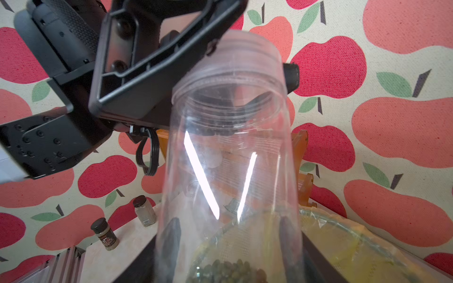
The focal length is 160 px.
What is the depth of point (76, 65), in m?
0.111
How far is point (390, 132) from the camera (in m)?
0.346
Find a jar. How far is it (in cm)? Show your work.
Pixel: (145, 212)
Edge pixels: (137, 197), (151, 224)
Size in pixels = √((151 − 137)² + (224 − 197)²) = 30 px
Physical size ≈ 11.2 cm
Distance = focal length × physical size / size in pixels = 160 × 11.2 / 30 = 59.7 cm
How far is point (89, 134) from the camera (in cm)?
13.3
